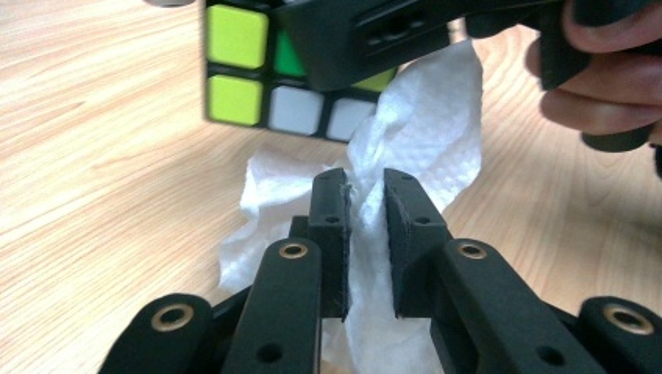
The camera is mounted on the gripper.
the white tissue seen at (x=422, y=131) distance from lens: 0.10 m
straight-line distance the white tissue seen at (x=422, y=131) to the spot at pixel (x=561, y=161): 0.18 m
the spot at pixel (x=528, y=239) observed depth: 0.18 m
